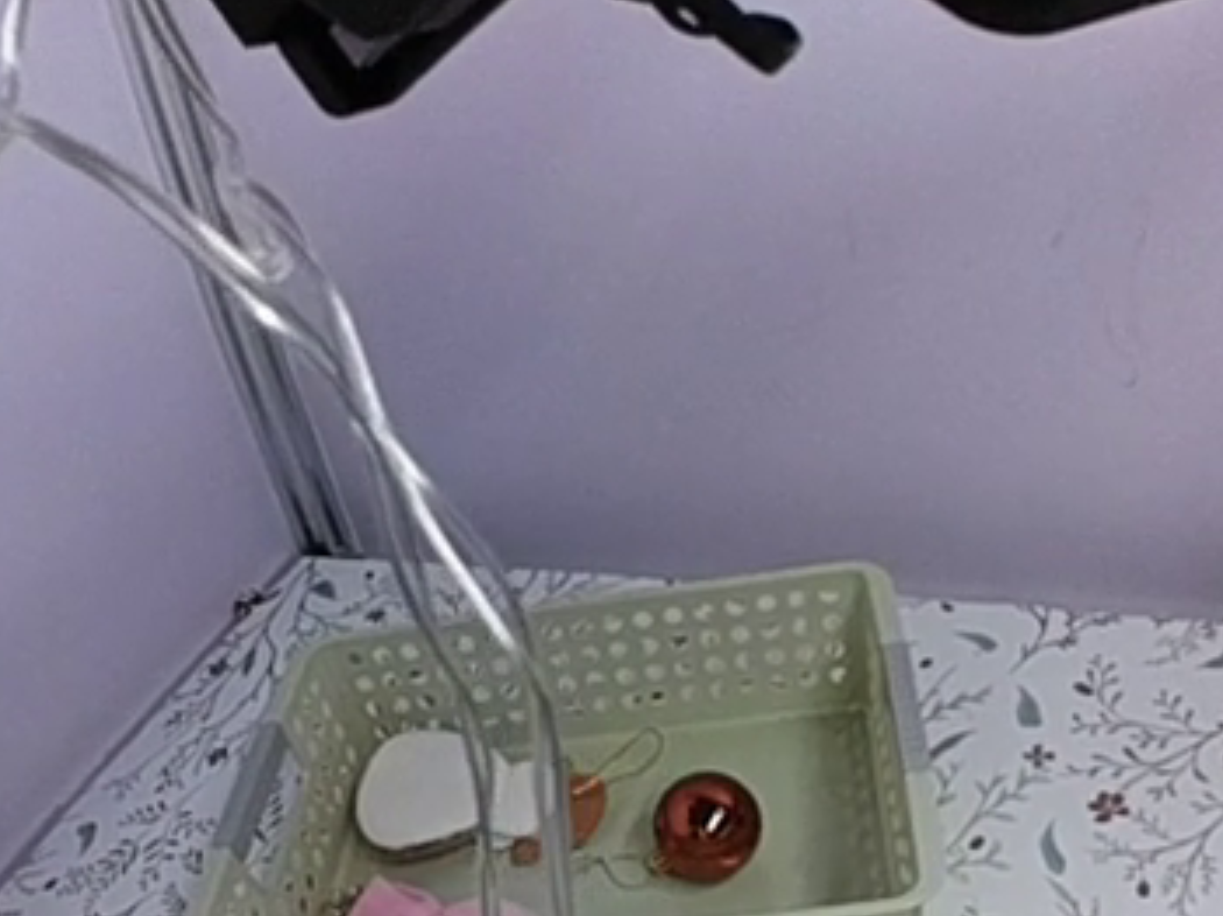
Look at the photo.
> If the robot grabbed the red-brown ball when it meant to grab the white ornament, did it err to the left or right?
Right
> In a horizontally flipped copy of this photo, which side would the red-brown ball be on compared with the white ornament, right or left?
Left
